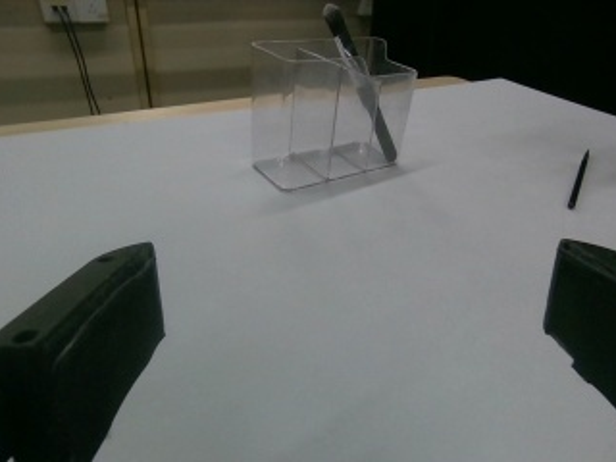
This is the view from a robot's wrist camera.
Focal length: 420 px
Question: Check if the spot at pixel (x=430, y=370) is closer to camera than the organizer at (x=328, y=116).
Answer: Yes

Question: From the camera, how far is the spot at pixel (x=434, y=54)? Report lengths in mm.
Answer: 1536

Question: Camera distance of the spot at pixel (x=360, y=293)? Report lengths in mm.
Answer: 243

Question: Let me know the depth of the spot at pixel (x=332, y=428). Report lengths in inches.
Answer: 6.9

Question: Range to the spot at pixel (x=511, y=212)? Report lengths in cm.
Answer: 33.3

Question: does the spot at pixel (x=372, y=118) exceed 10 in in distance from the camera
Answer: Yes

